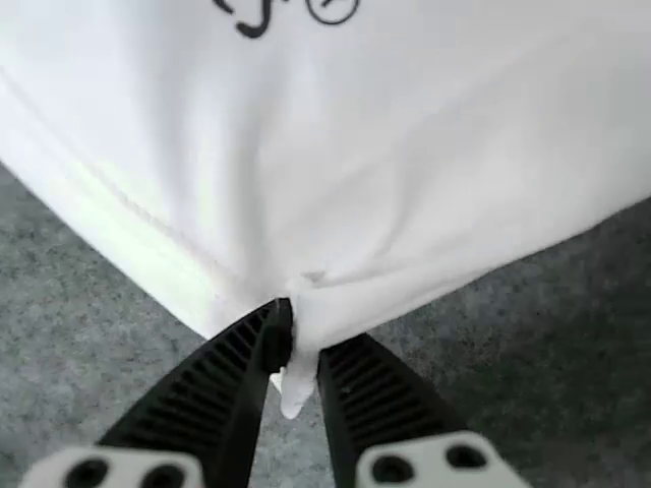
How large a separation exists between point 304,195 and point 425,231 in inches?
1.32

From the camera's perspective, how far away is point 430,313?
0.434 feet

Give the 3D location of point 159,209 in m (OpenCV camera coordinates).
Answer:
(-0.041, -0.008, 0.123)

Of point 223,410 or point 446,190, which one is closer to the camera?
point 223,410

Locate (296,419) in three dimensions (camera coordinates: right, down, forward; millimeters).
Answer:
(-5, 57, 147)

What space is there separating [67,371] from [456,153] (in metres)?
0.13

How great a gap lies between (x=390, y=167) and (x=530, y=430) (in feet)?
0.31

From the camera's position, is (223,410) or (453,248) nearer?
(223,410)

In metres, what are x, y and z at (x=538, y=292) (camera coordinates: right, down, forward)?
(0.062, 0.015, 0.128)

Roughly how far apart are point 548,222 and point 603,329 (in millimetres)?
38

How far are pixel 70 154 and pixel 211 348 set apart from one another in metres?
0.06

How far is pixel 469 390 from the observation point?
13.9 cm

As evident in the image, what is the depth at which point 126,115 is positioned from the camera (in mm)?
116

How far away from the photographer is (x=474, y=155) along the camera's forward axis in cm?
11.8

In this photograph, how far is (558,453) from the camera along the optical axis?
145 millimetres

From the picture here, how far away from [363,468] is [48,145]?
10.8 centimetres

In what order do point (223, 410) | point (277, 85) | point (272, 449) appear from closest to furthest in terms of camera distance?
point (223, 410) → point (277, 85) → point (272, 449)

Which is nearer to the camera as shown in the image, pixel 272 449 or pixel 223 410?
pixel 223 410

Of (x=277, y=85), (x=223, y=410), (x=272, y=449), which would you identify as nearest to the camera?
(x=223, y=410)

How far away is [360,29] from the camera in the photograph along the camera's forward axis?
0.358 feet

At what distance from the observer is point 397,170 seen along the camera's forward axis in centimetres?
11.9

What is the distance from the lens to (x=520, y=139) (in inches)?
4.61

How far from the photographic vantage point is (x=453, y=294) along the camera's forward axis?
12.9cm
